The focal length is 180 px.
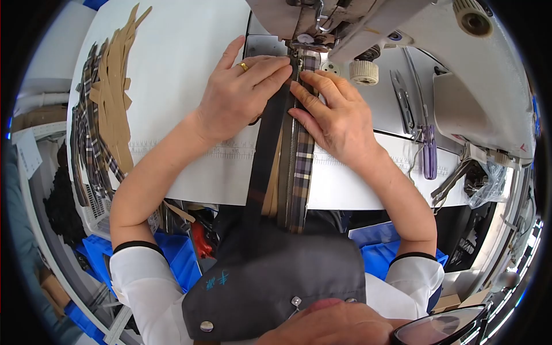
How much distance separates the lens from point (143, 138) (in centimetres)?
21.0

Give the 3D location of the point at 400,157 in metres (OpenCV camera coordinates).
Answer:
(0.198, -0.030, 0.236)

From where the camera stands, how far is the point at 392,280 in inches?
7.87

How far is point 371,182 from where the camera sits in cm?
20.4

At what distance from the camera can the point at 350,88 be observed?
6.85 inches

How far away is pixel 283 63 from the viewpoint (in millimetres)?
167

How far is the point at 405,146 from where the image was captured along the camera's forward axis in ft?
0.759

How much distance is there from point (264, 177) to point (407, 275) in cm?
26.0

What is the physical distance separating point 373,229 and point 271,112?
626 mm

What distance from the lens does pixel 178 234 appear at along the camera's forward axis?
532mm

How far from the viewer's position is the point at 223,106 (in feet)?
0.484

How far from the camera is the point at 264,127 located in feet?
0.583

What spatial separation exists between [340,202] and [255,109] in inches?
7.26

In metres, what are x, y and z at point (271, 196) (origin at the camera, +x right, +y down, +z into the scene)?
(-0.009, 0.028, 0.240)

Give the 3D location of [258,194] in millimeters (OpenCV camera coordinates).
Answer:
(-22, 21, 199)
